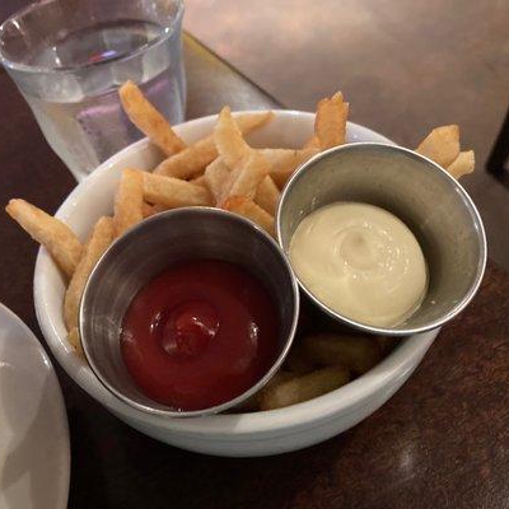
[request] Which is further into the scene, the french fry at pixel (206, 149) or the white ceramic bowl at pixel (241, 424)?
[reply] The more distant is the french fry.
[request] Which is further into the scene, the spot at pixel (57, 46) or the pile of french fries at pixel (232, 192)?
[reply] The more distant is the spot at pixel (57, 46).
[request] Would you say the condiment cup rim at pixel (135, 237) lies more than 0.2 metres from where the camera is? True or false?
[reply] True
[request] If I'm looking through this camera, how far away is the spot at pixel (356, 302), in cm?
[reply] Depth: 27.3 centimetres.
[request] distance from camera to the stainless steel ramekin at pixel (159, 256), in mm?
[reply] Close to 285 millimetres.
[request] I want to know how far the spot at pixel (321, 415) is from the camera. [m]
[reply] 0.246 metres from the camera.
